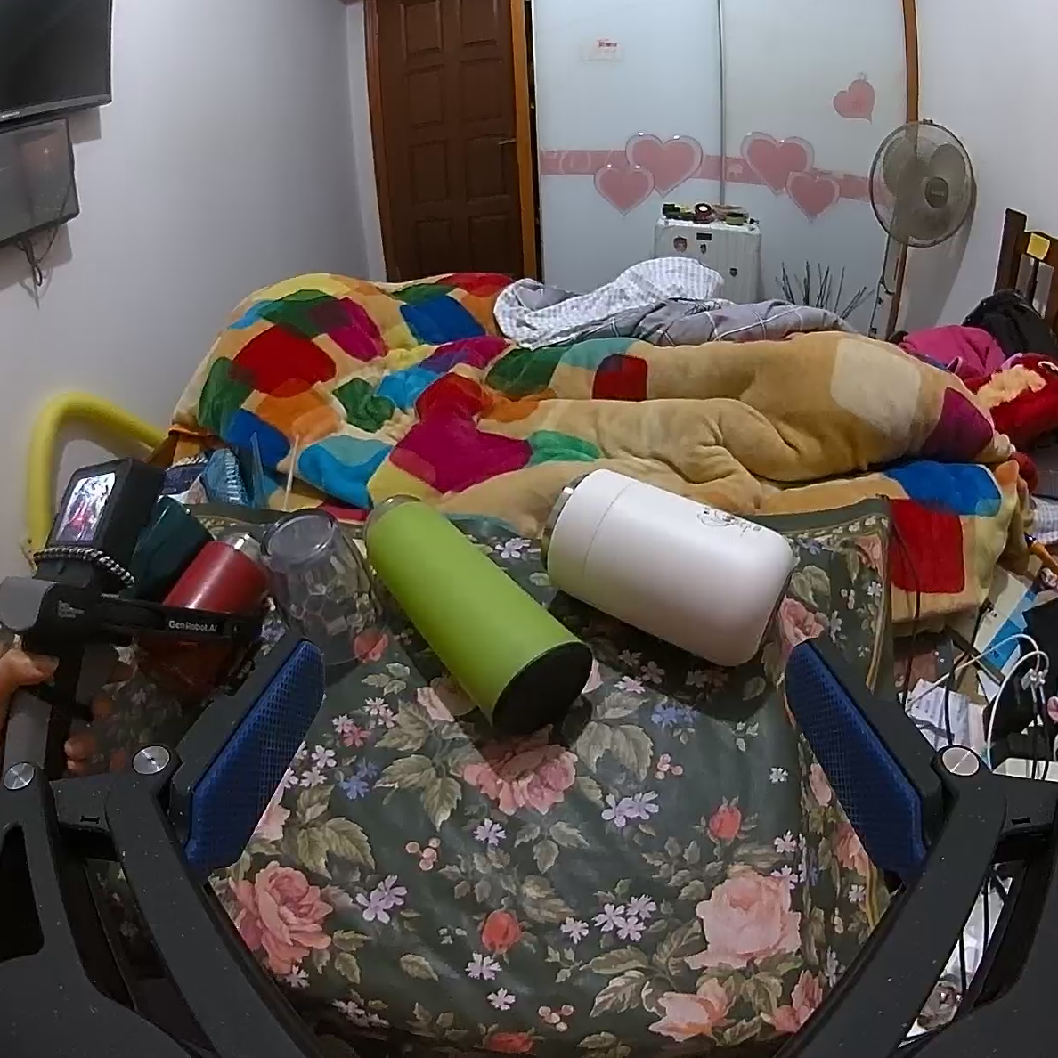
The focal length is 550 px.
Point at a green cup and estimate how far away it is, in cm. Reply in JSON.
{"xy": [476, 613], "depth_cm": 28.6}
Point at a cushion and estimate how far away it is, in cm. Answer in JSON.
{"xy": [523, 880], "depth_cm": 21.8}
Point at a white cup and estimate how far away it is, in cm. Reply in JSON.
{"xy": [670, 576], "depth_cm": 28.7}
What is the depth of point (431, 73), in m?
2.114
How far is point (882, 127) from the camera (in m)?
1.490
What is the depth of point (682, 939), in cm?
18.6
